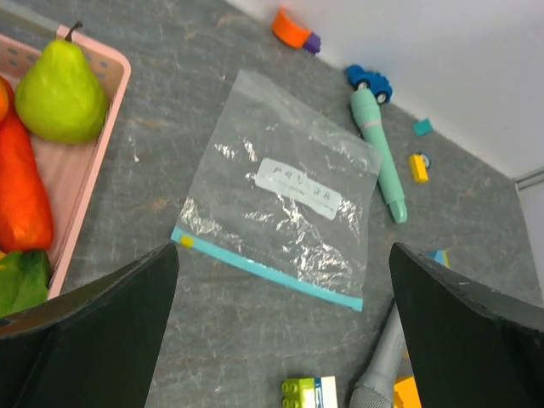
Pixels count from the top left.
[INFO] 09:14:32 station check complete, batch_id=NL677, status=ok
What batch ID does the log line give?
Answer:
The log line gives the batch ID as NL677.
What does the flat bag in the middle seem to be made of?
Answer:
It seems to be made of clear plastic.
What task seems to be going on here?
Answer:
Possibly picking up or sorting small items.
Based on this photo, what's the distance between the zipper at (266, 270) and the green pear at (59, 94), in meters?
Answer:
Around 0.273 m, point to point.
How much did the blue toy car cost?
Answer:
Can't tell from the photo.
